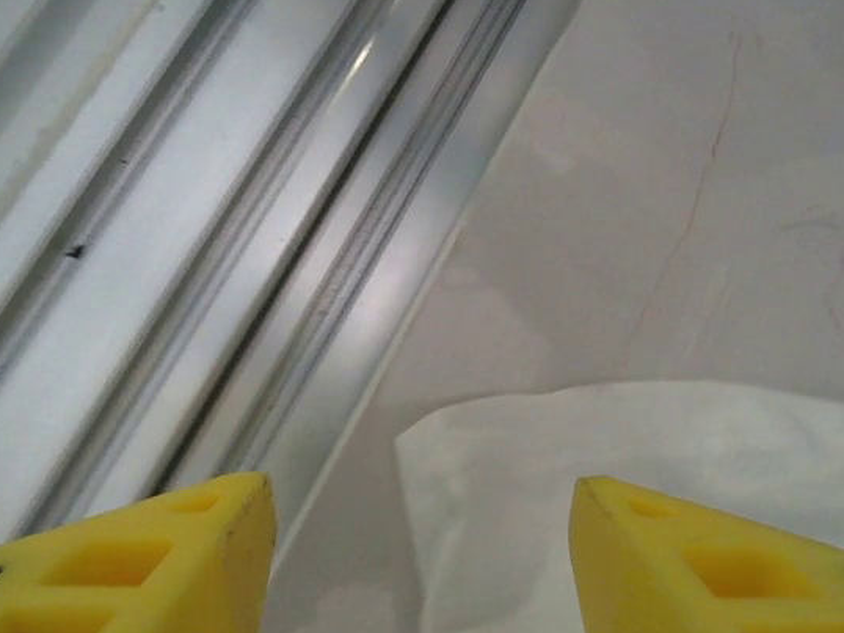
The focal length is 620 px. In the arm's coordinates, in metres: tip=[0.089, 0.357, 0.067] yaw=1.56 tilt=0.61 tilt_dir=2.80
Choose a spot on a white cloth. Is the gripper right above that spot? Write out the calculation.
White cloth: at (819, 470)
Going straight down, the gripper lands at: (370, 446)
Offset right in the picture ≈ 0.125 m
Offset up in the picture ≈ -0.009 m
Picture right, in the arm's axes = (cos(yaw), sin(yaw)) = (cos(1.56), sin(1.56)) = (0.011, 1.000)
Picture up, in the arm's axes = (-sin(yaw), cos(yaw)) = (-1.000, 0.011)
Move = offset right × picture right + offset up × picture up = 0.125 × (0.011, 1.000) + (-0.009) × (-1.000, 0.011) = (0.010, 0.125) m
Goal = tip + move = (0.089, 0.357) + (0.010, 0.125) = (0.099, 0.482) m
Length of the move = √(0.010² + 0.125²) = 0.125 m
Lined up (within 0.02 m)? 0.125 ≥ 0.02, so no
